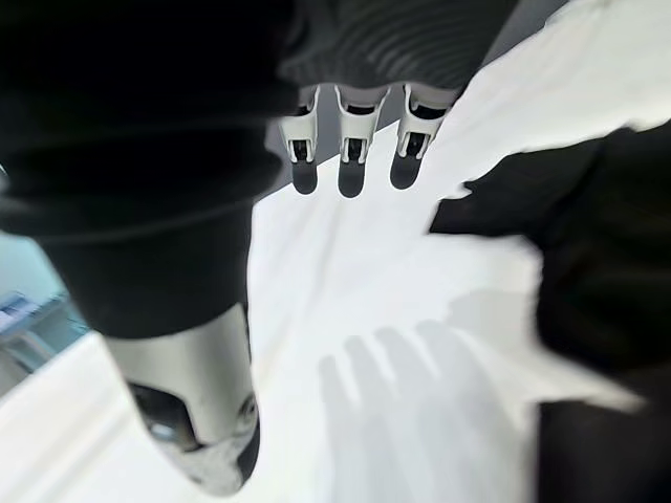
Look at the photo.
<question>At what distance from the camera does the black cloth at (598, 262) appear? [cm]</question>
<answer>17.3</answer>
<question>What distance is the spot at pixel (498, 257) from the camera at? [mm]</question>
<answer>227</answer>
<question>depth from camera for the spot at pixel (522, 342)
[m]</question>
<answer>0.170</answer>
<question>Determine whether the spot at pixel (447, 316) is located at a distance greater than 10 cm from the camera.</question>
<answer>Yes.</answer>
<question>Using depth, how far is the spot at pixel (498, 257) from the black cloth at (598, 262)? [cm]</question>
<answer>6.0</answer>
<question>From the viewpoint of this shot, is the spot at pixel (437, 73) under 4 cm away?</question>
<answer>No.</answer>
